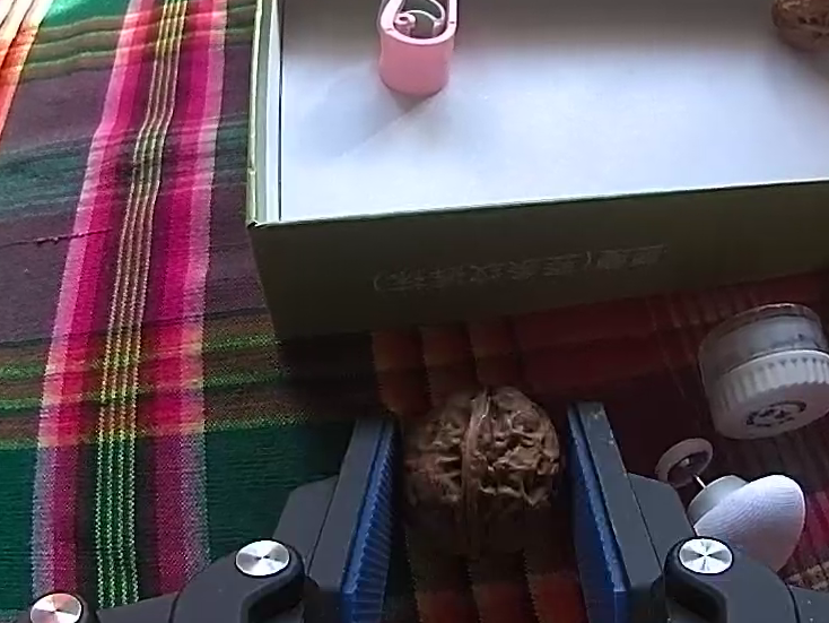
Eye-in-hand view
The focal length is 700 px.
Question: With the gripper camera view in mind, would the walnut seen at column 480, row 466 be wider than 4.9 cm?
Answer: no

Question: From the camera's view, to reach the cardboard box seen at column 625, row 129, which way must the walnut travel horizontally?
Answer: right

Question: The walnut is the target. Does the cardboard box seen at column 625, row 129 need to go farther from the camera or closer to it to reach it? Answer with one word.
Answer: closer

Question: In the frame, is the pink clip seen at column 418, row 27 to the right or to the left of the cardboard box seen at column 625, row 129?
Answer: left

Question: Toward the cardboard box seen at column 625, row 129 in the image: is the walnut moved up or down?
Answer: up

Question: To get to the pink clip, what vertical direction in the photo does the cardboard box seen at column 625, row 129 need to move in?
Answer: up

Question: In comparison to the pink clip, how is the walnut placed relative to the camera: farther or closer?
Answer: closer

